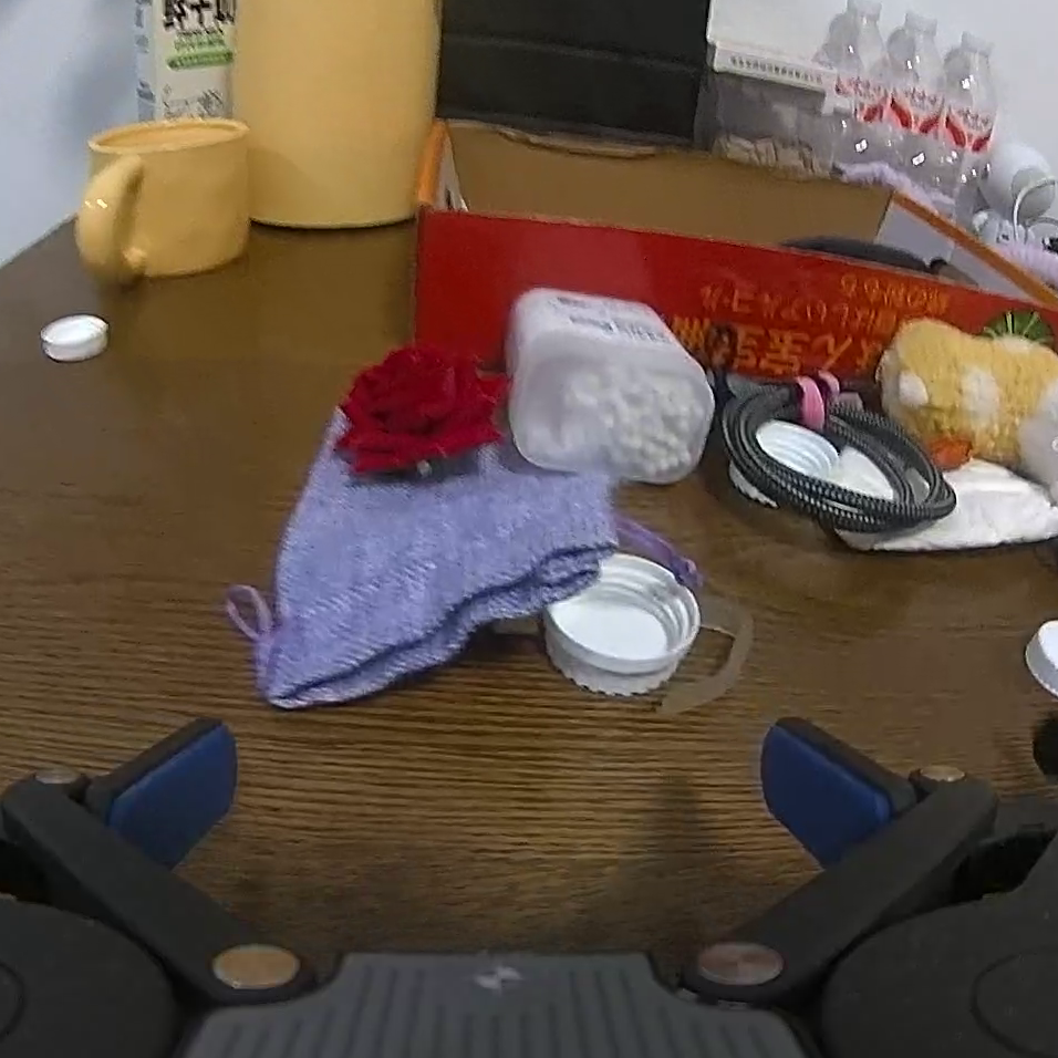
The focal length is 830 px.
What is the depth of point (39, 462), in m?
0.27
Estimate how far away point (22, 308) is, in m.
0.39
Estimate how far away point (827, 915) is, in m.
0.07
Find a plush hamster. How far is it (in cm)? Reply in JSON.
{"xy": [1001, 400], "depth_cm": 29.5}
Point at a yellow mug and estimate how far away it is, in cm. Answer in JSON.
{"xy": [164, 205], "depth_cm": 39.9}
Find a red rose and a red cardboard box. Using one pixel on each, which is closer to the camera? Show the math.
Red rose: at (423, 404), depth: about 26.2 cm
Red cardboard box: at (686, 250), depth: about 31.8 cm
Comparison: 26.2 < 31.8
Closer to the camera: red rose
